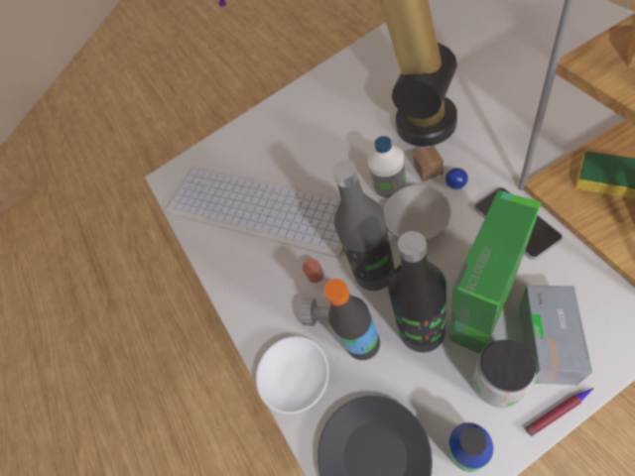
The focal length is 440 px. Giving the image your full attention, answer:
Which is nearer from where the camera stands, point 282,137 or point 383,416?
point 383,416

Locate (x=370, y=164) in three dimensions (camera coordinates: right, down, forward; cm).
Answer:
(9.8, -13.6, 80.3)

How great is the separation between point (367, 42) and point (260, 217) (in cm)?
57.8

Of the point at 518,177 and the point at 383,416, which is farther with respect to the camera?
the point at 518,177

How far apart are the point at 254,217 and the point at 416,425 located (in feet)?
1.650

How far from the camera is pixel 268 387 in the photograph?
2.391 feet

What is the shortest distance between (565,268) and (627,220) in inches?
5.09

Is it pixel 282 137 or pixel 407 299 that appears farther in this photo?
pixel 282 137

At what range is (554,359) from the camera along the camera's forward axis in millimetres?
588

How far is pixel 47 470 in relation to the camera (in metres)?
1.478

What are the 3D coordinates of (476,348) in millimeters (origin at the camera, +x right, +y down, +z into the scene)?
(246, 171, 673)

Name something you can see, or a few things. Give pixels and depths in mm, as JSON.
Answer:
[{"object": "bottle", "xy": [351, 321], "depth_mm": 595}, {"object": "cylinder", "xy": [313, 271], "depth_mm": 793}, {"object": "bowl", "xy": [292, 375], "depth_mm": 740}]

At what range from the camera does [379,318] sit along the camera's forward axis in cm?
75.7

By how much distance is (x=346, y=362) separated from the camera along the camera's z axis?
733 millimetres

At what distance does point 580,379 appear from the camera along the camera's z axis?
60.4cm

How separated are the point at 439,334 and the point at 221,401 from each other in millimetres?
1022

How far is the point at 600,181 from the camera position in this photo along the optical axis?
734 millimetres

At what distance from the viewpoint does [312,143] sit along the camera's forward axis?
1.004m
